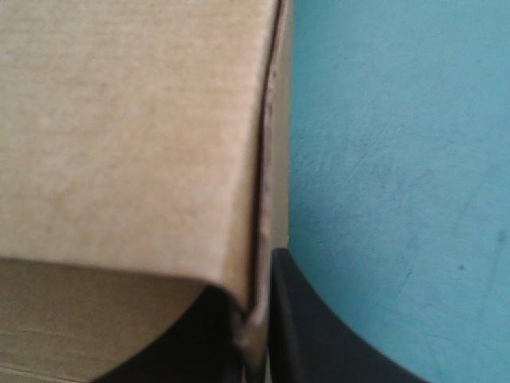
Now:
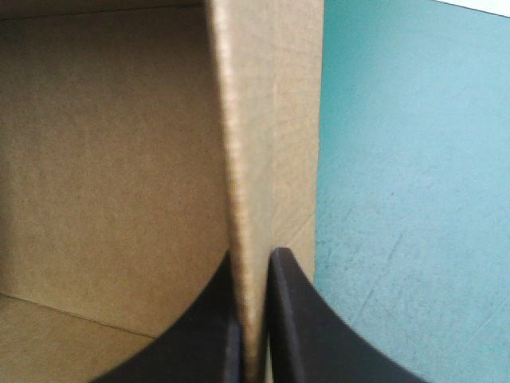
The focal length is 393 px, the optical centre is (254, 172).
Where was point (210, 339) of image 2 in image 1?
on the gripper
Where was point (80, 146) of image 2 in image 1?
out of view
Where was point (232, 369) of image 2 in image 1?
on the gripper
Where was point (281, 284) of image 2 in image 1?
on the gripper
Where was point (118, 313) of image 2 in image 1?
out of view
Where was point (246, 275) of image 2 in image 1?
moved
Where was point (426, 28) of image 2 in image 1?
out of view
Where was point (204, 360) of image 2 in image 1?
on the gripper
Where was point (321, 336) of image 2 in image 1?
on the gripper
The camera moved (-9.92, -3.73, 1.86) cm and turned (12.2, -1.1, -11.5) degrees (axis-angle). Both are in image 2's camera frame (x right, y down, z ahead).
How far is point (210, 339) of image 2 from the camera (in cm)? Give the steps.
Match in image 1: it moves with the camera, so can't triangulate
Depth by eye ~ 7.2 cm
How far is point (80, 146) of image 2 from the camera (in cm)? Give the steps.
Match in image 1: out of view, so can't triangulate
Depth by eye ~ 19.8 cm
